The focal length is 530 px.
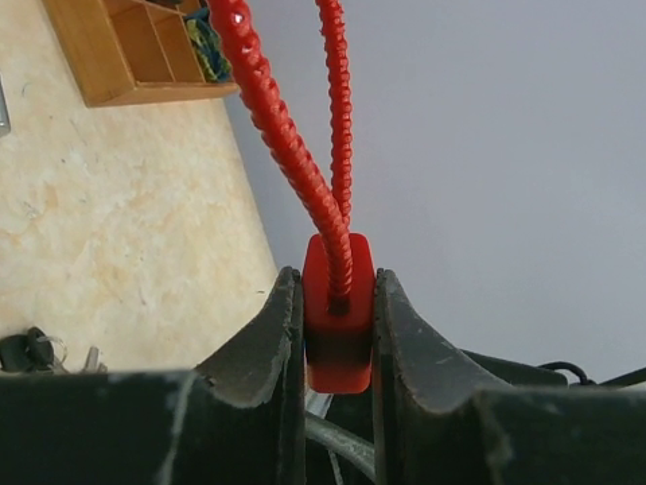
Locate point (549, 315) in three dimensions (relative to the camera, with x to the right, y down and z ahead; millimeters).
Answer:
(340, 110, 781)

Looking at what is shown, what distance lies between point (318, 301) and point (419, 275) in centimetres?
70.5

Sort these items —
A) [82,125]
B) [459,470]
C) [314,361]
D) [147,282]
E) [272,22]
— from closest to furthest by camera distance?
[459,470] < [314,361] < [82,125] < [147,282] < [272,22]

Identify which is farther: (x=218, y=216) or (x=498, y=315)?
(x=498, y=315)

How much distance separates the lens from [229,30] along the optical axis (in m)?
0.069

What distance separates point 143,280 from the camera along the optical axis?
1.532ft

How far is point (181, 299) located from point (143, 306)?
0.207 ft

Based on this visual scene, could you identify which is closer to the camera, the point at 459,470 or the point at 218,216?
the point at 459,470

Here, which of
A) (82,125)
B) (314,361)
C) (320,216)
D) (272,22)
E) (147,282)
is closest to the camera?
(320,216)

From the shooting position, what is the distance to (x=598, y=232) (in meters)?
0.755

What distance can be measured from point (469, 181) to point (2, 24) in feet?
2.005

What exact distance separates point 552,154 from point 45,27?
65.7cm

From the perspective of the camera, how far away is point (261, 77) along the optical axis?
0.074 meters

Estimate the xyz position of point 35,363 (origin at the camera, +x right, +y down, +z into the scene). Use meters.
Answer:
(-0.173, 0.072, 0.325)

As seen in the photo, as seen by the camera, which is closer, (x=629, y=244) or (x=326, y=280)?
(x=326, y=280)

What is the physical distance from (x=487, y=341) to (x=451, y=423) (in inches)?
31.78

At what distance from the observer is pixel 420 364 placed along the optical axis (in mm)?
82

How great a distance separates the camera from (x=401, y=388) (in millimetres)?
71

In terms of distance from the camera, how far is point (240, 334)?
0.319 ft

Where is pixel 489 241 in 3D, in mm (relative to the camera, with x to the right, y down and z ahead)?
(251, -1, 787)

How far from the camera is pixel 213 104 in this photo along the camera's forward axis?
74.8 centimetres

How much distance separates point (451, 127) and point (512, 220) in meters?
0.166

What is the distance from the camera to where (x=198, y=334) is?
1.743 ft
